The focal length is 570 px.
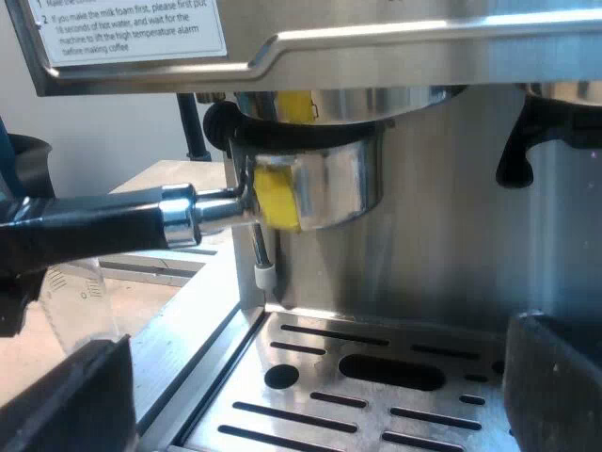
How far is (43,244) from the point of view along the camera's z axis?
0.731 feet

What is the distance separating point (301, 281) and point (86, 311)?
0.554ft

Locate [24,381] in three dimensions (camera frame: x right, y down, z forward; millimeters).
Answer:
(-209, 107, 425)

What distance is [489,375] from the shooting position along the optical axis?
0.291 m

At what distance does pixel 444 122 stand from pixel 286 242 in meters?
0.117

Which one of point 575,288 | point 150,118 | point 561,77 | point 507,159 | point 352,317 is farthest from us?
point 150,118

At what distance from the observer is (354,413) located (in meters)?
0.280

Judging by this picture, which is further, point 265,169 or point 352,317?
point 352,317

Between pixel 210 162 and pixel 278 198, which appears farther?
pixel 210 162

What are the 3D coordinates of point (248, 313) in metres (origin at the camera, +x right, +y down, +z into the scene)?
(-0.039, 0.049, 0.369)

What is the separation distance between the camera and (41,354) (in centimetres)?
45.3

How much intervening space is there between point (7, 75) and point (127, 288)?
1079 millimetres

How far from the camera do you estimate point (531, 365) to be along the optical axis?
9.6 cm

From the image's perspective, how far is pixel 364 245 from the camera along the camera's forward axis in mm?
322

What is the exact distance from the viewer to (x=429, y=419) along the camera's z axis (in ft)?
0.894

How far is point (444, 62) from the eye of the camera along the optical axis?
6.06 inches

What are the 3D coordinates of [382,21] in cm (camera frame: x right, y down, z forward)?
(1.9, -5.7, 15.4)

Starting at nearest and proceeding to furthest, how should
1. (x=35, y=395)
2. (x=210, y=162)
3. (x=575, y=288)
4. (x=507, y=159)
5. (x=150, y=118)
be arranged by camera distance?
1. (x=35, y=395)
2. (x=507, y=159)
3. (x=575, y=288)
4. (x=210, y=162)
5. (x=150, y=118)

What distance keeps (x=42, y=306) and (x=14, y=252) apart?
207 mm

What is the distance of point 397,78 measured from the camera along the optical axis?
0.528 feet

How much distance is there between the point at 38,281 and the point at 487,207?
20.8 cm

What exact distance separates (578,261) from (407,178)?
91 millimetres

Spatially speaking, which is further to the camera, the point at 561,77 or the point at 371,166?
the point at 371,166
